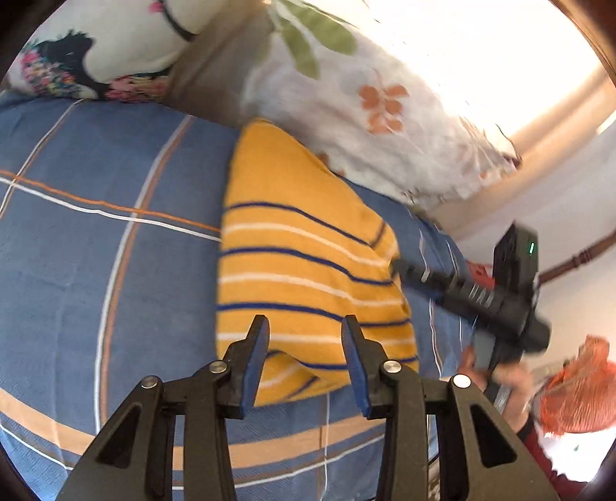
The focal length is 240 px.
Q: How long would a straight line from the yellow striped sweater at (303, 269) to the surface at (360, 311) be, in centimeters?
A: ~6.6 cm
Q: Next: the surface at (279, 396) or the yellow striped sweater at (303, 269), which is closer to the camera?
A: The surface at (279, 396)
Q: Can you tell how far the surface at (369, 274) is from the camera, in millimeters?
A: ~225 mm
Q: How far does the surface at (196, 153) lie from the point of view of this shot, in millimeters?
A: ~226 mm
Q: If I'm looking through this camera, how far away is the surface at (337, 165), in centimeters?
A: ~35.0 cm
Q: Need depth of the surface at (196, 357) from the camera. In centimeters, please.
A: ~16.3 cm
